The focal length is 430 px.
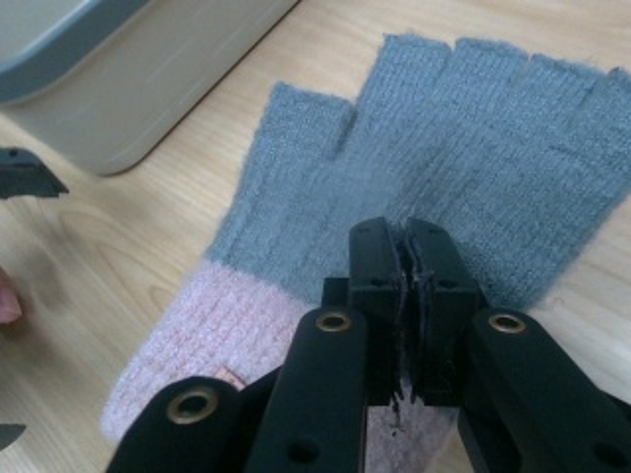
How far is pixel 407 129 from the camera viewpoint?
11.7 centimetres

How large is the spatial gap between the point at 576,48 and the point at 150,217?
0.884 ft

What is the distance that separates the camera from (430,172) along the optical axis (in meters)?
0.11

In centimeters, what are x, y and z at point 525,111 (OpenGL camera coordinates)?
(5.4, 3.2, -10.6)

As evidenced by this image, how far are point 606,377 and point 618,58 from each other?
0.18 metres

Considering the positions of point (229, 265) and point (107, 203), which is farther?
point (107, 203)

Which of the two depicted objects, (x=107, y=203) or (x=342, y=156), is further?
(x=107, y=203)

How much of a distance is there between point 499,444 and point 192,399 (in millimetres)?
44

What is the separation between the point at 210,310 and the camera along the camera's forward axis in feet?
0.38

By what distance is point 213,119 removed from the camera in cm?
27.9

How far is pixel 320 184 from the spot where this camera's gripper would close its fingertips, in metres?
0.03

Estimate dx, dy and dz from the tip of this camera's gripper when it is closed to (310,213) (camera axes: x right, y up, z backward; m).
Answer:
(-0.020, 0.013, -0.005)

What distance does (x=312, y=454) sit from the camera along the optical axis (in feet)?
0.15

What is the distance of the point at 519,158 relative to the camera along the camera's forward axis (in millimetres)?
101

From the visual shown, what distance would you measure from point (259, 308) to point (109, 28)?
0.578 ft

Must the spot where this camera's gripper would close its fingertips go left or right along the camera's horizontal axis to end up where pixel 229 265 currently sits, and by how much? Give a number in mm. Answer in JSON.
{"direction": "left", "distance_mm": 42}

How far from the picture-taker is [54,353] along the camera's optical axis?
23.1 cm

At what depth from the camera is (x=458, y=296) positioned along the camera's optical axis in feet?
0.22

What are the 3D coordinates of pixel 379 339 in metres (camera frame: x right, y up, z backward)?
(0.011, -0.017, -0.072)

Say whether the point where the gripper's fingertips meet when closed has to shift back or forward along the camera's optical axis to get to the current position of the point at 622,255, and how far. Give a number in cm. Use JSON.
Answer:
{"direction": "forward", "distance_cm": 7.3}

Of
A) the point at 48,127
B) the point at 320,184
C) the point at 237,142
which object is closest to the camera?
the point at 320,184

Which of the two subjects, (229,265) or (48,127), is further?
(48,127)

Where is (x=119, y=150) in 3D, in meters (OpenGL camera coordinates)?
(-0.113, 0.050, -0.258)

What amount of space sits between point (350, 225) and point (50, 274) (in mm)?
214

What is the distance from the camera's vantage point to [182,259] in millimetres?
238

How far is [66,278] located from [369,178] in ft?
0.68

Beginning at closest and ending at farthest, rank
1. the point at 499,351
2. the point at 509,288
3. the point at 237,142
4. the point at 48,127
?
the point at 499,351, the point at 509,288, the point at 48,127, the point at 237,142
